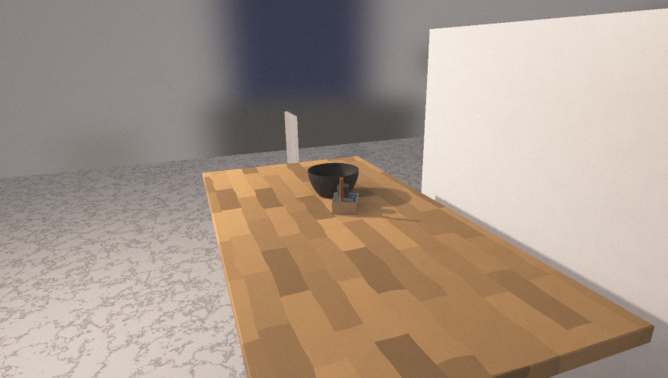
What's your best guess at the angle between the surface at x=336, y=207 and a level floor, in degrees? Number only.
90
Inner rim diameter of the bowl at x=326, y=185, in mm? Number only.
132
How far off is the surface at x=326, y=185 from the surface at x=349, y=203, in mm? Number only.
105
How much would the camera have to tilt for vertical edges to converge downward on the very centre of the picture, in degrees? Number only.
71
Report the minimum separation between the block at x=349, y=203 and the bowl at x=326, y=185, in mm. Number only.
12
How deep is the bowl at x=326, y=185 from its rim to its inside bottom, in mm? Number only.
64
